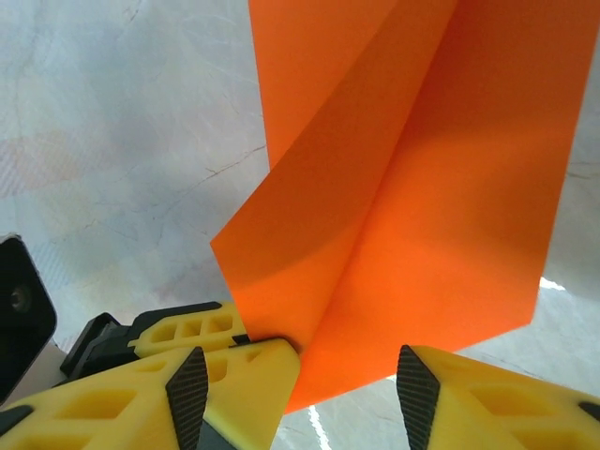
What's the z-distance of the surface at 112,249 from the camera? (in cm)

28.9 centimeters.

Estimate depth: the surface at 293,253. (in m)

0.120 meters.

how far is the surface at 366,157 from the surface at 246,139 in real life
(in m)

0.064 meters.

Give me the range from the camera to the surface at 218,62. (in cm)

14.7 centimeters.

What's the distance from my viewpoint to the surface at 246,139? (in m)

0.154 meters.

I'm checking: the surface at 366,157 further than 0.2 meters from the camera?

No.

